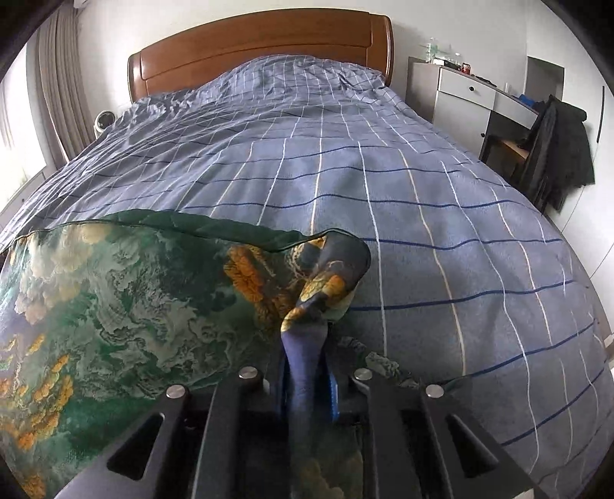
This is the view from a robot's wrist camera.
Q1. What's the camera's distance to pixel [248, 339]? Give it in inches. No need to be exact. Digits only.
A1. 5

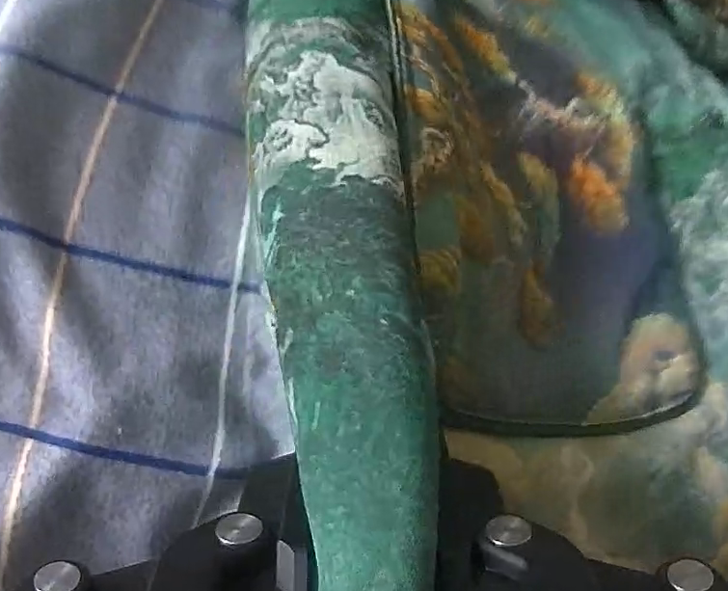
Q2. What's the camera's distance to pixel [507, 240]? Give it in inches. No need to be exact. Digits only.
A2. 7

